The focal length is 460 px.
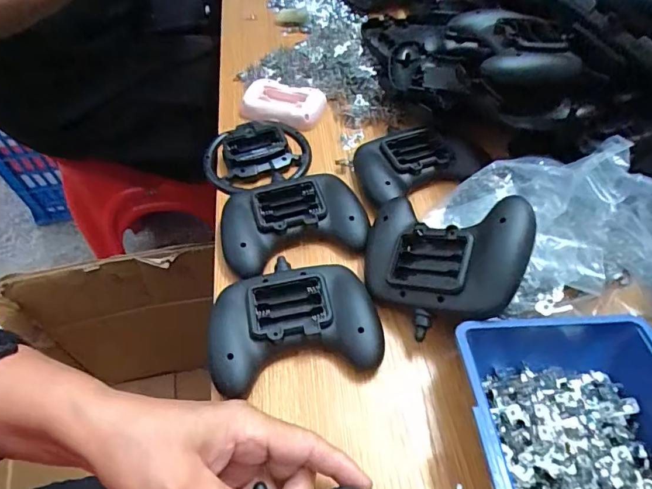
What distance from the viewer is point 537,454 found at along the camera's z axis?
0.902ft

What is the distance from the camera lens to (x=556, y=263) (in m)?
0.322

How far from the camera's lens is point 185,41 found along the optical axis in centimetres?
71.5

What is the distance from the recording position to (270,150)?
440 millimetres

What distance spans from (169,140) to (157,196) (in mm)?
180

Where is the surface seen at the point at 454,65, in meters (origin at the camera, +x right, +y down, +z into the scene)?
(0.124, -0.173, 0.452)

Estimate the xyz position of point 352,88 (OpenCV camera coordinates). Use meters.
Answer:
(0.028, -0.170, 0.504)

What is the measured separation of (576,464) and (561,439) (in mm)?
14

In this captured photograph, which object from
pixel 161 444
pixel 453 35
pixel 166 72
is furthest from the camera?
pixel 166 72

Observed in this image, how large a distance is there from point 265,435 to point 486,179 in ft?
0.796

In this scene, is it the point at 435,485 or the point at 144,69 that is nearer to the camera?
the point at 435,485

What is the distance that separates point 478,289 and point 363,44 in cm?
34.6

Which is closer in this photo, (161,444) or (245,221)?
(161,444)

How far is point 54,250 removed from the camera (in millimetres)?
1347

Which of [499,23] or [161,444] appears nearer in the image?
[161,444]

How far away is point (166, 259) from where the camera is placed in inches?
29.04

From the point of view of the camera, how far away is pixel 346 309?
333 mm

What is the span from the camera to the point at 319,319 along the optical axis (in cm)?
32.9

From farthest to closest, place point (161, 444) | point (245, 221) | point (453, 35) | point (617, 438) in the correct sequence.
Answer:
point (453, 35) > point (245, 221) > point (617, 438) > point (161, 444)

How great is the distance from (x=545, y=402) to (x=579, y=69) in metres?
0.261

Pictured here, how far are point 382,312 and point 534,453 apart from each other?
0.129 metres

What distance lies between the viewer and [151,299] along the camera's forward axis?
851 millimetres

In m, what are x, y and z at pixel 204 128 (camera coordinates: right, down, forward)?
(-0.175, -0.166, 0.660)
